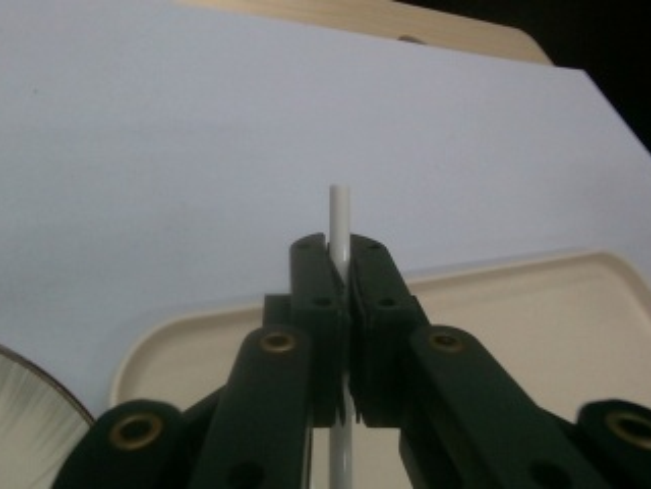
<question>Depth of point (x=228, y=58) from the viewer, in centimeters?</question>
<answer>I'd say 30.2 cm.</answer>
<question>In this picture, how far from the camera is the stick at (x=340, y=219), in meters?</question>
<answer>Somewhere near 0.110 m.</answer>
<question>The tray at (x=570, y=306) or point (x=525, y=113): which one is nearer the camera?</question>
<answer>The tray at (x=570, y=306), it seems.</answer>
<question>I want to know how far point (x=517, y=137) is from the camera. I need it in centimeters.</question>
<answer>About 41.6 cm.</answer>
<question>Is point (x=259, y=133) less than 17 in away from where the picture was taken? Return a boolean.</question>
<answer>true</answer>
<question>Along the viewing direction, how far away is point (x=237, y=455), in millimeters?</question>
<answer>About 50 mm from the camera.</answer>
